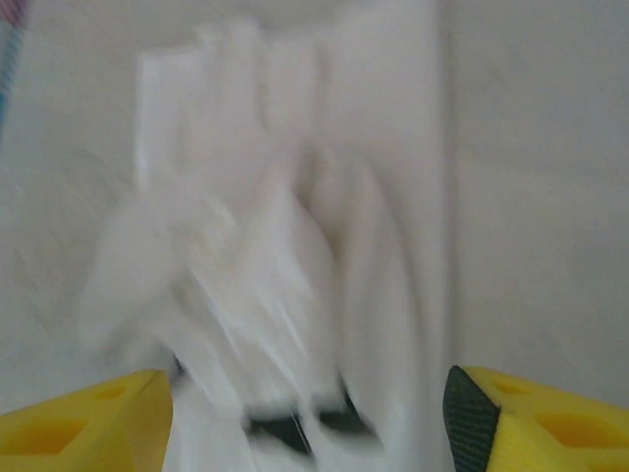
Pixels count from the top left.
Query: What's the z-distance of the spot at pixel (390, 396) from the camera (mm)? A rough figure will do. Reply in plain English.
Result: The distance between the lens and the spot at pixel (390, 396) is 211 mm.
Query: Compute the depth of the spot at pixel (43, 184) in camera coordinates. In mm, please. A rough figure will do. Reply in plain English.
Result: Seen from the camera, the spot at pixel (43, 184) lies at a depth of 415 mm.
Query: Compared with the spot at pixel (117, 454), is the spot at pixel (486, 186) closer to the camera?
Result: no
